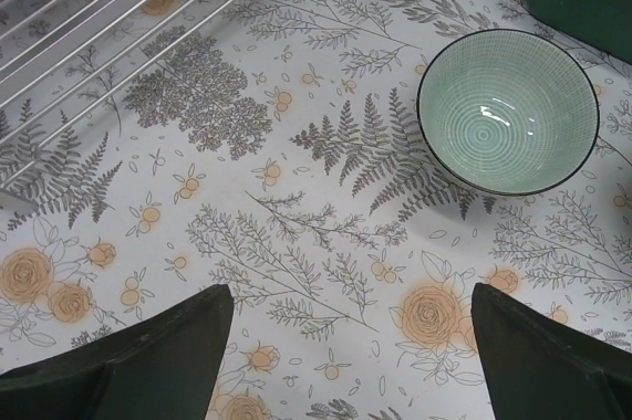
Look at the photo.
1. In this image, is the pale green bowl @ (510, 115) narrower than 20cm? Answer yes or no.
Yes.
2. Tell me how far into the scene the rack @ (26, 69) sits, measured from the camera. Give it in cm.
I'd say 25.3cm.
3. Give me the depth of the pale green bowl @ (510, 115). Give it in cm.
Roughly 30.8cm.
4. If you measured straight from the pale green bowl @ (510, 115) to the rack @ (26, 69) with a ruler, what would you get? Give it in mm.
Close to 309mm.
